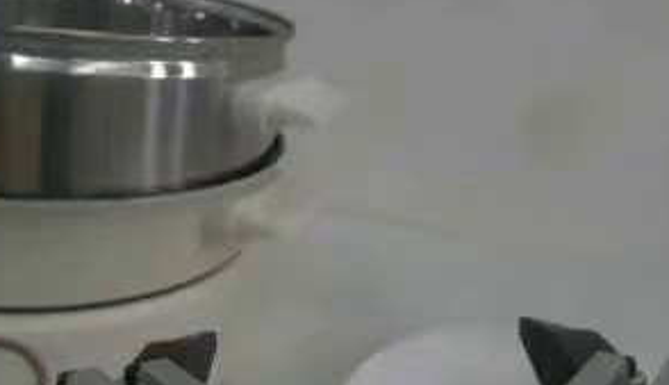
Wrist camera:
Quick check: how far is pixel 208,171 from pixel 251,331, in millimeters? Somewhere around 197 mm.
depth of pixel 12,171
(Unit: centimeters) 31.9 cm, roughly.
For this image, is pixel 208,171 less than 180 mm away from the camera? No.
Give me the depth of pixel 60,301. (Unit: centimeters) 35.1 cm.
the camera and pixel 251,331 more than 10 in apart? Yes.
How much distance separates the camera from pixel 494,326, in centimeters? 58.5 cm, roughly.
